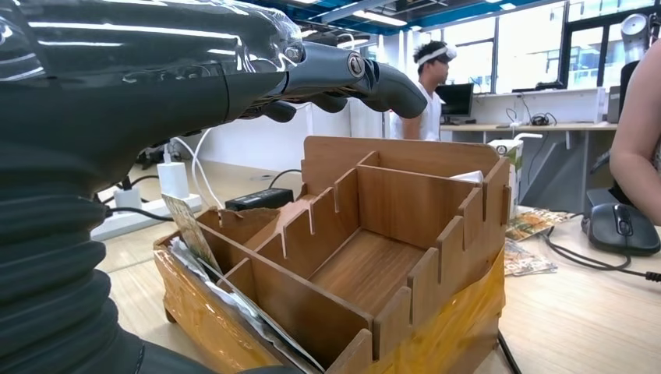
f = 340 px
<question>Where along the depth axis is the surface at column 358, row 132, counting from the camera?</question>
<answer>0.5 m</answer>
<question>Can you tell how far the surface at column 603, row 102 is from the camera?</question>
<answer>1.8 m</answer>
<question>Estimate depth: the surface at column 413, row 128.</question>
<answer>1.7 m</answer>
